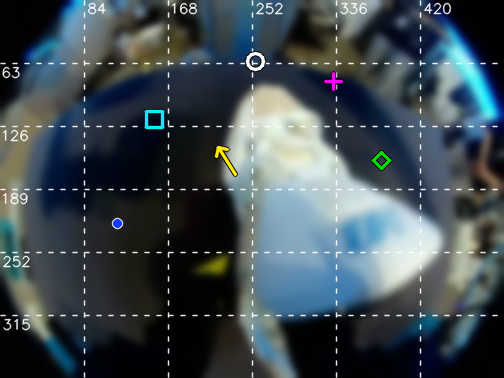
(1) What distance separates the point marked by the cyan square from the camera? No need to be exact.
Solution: Maybe 195mm.
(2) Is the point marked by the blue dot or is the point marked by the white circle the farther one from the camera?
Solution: The farther one is the point marked by the white circle.
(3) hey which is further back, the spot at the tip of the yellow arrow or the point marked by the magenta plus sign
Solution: The point marked by the magenta plus sign is farther.
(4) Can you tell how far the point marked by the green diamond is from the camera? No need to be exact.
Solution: Somewhere near 217mm.
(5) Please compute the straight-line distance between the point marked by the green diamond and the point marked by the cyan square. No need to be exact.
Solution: roughly 368mm
